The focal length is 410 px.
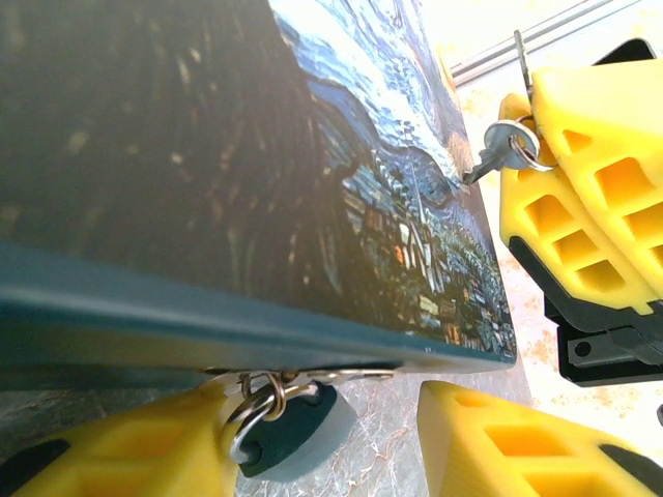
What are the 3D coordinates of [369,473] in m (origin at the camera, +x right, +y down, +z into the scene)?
(0.018, 0.095, 0.172)

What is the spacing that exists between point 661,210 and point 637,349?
1.78 inches

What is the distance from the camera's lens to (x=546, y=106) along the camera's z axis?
94 mm

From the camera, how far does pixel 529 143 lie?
99 millimetres

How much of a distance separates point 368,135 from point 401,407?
183 millimetres

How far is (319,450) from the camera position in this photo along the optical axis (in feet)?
0.305

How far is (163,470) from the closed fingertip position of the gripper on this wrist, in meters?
0.044

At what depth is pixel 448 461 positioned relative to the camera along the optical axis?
7.3 centimetres

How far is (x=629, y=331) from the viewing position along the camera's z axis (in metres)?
0.115

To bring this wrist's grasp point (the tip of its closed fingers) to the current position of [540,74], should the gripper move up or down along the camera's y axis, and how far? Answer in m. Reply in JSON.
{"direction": "up", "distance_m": 0.078}

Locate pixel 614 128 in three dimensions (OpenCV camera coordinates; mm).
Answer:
(62, -26, 87)

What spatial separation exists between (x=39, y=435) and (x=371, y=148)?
8.4 cm

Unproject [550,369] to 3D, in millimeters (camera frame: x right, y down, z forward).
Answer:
(324, 173, 584)

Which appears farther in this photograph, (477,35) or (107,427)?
(477,35)

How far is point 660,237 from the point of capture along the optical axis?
0.095 m

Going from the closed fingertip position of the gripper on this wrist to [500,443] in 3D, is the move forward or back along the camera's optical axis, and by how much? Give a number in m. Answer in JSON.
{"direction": "back", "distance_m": 0.022}

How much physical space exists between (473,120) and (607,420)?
499mm

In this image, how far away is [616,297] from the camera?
0.363 ft

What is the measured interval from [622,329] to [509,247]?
0.127 feet

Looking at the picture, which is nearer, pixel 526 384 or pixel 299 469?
pixel 299 469

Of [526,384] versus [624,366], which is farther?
[526,384]

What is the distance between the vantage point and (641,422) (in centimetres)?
52.4

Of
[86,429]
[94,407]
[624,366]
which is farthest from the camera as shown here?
[624,366]

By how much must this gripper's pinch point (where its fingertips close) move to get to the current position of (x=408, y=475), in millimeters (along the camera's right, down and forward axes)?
(40, 78, 107)

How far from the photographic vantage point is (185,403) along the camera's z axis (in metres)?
0.078

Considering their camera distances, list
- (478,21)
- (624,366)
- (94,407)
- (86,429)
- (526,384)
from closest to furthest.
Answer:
1. (86,429)
2. (94,407)
3. (624,366)
4. (526,384)
5. (478,21)
